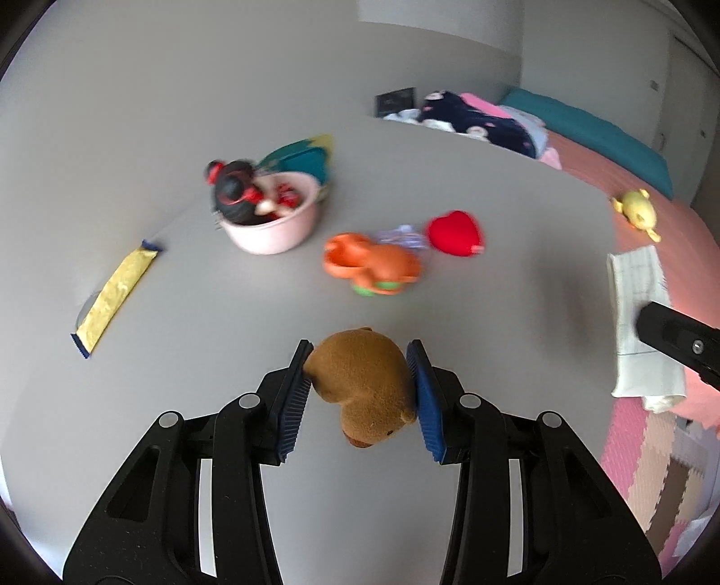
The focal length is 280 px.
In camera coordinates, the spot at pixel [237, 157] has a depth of 33.8 cm.
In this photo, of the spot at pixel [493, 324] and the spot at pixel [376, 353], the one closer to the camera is the spot at pixel [376, 353].
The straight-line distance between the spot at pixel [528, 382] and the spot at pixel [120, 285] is 38.2 cm.
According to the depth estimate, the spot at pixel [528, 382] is 15.4 cm from the camera.
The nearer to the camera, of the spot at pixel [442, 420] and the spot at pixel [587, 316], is the spot at pixel [442, 420].
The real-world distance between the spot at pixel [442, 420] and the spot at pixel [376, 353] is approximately 3.6 cm.
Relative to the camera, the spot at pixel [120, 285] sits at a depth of 21.6 cm.
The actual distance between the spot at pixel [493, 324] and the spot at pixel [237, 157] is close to 38.1 cm.
